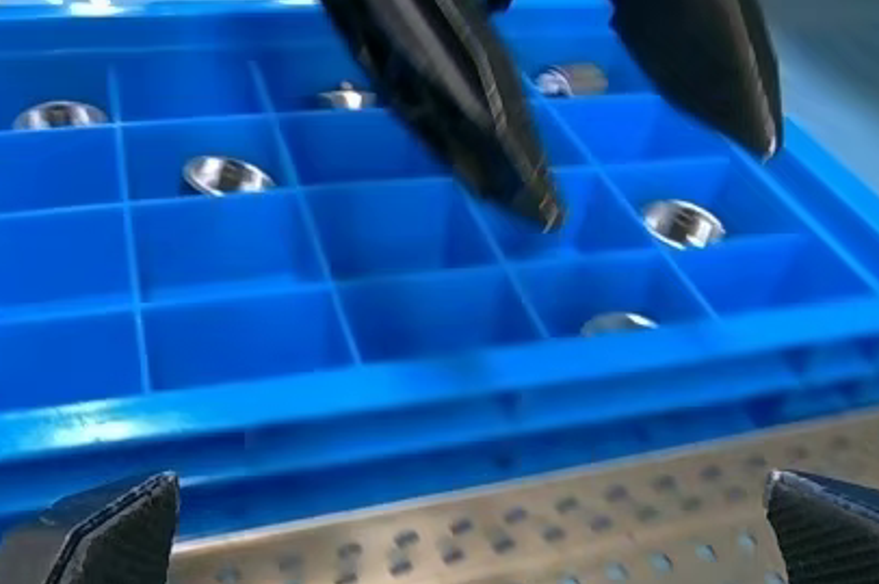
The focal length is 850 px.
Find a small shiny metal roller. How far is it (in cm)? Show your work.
Position in the image: (213, 174)
Edges: (182, 176), (269, 176)
Apparent span = 269 - 182 = 87 px
Physical span ≈ 3.1 cm
Depth = focal length × physical span / apparent span = 850 × 3.1 / 87 = 30.3 cm
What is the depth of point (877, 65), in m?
0.498
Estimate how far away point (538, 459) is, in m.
0.238
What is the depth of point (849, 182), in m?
0.286
